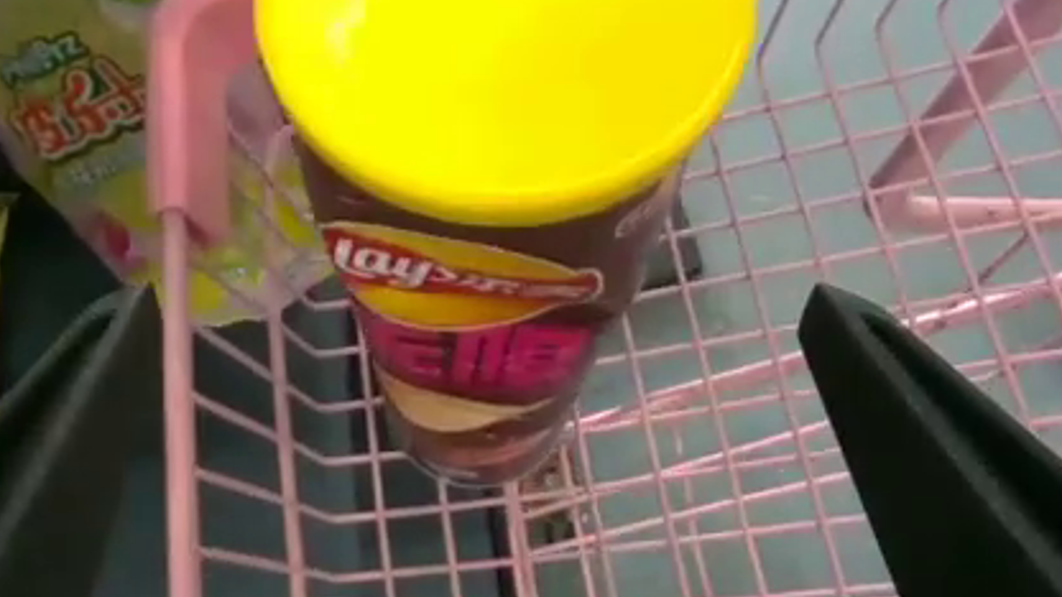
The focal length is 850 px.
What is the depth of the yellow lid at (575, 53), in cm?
11.5
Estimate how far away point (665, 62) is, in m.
0.11
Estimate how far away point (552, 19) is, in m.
0.11
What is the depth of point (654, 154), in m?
0.11
